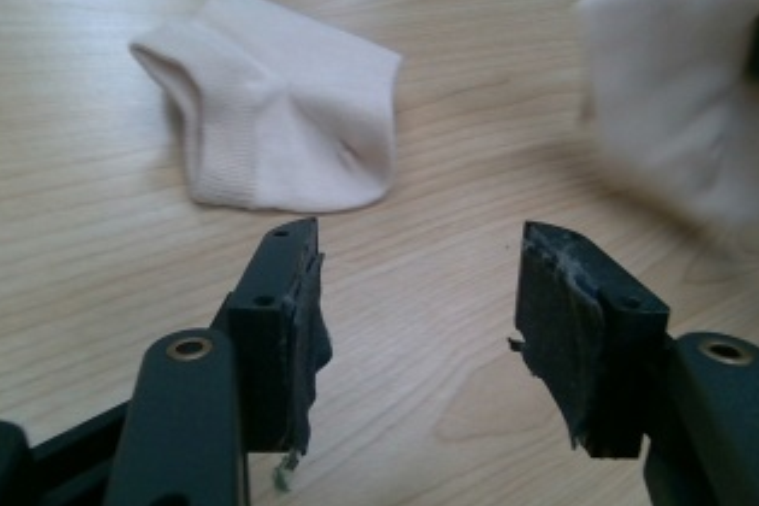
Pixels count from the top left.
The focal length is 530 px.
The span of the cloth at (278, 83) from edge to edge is 2.9 inches.
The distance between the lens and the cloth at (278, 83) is 7.4 inches.
